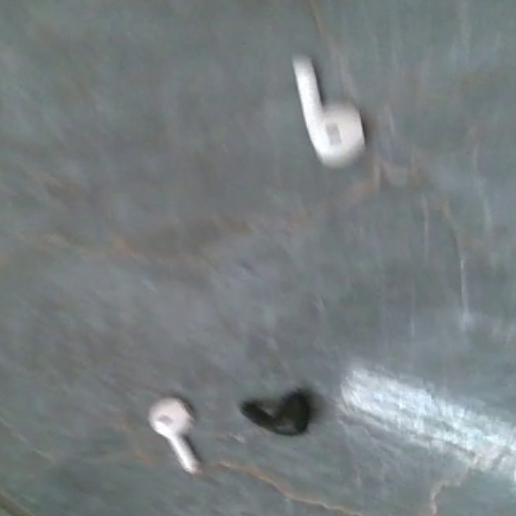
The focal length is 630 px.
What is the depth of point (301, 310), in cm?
22.7
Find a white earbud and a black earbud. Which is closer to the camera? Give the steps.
White earbud: at (326, 115), depth ≈ 19.8 cm
Black earbud: at (280, 411), depth ≈ 23.8 cm
Depths: 19.8 < 23.8
Closer: white earbud
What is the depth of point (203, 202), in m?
0.24
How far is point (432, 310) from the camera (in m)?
0.20
